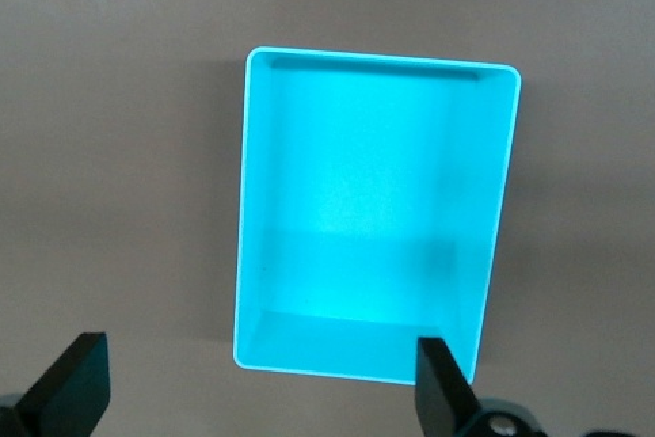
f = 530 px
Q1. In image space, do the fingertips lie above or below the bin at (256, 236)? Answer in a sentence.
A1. The fingertips appear below the bin at (256, 236) in the frame.

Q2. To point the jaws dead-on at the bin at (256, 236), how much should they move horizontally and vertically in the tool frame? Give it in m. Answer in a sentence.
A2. Aligning the claw with the bin at (256, 236) in the gripper's frame takes 0.032 m left and 0.066 m down.

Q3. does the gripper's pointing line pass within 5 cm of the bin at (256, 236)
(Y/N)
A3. N

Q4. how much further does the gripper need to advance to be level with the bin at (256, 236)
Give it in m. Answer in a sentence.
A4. Only counting the approach direction, the bin at (256, 236) is forward of the fingertip plane by 0.374 m.

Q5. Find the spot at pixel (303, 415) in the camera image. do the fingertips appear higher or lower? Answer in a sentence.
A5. In the camera image, the fingertips appear higher than the spot at pixel (303, 415).

